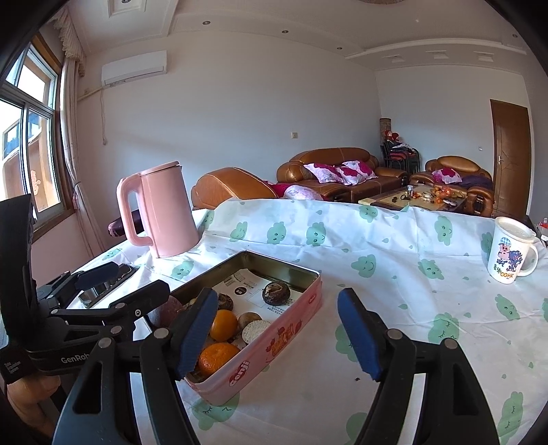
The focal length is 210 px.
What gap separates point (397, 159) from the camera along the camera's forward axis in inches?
134.02

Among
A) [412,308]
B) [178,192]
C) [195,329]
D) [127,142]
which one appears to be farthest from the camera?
[127,142]

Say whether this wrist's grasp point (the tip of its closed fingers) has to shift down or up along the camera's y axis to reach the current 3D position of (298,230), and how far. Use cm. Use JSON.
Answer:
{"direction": "up", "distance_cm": 4.9}

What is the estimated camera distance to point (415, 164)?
11.013ft

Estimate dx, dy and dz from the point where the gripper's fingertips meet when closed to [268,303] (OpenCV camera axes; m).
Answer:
(-0.013, 0.056, 0.150)

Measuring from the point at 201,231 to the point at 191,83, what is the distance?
2418 millimetres

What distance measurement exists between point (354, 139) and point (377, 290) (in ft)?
12.974

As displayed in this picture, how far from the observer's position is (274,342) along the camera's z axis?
19.6 centimetres

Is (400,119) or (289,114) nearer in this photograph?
(289,114)

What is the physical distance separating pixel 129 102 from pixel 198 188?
1451 mm

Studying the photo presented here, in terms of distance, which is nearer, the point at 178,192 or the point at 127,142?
the point at 178,192

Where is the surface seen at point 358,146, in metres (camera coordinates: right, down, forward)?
(1.587, -1.720, 3.576)

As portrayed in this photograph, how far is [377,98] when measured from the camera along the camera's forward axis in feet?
11.774

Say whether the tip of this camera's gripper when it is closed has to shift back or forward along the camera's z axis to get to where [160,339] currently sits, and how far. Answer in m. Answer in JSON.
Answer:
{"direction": "back", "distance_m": 0.063}

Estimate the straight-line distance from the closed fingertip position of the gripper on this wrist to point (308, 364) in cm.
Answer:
12.1

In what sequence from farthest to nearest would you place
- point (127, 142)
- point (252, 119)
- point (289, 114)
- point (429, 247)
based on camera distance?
point (289, 114)
point (252, 119)
point (127, 142)
point (429, 247)

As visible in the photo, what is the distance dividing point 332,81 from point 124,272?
401.7cm

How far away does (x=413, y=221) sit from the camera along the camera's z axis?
1.206 ft

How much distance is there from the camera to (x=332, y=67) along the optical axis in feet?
9.216

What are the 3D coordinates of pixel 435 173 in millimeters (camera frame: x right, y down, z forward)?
(2625, -1030, 2617)

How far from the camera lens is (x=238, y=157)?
2531 millimetres

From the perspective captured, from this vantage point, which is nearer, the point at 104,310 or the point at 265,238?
the point at 104,310

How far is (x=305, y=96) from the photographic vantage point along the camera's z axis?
9.014 ft

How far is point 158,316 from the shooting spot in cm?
20.2

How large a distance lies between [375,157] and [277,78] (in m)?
2.292

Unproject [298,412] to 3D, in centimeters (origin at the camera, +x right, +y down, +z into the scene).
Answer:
(2.0, 16.0, 14.0)

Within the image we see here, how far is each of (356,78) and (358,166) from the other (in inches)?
85.13
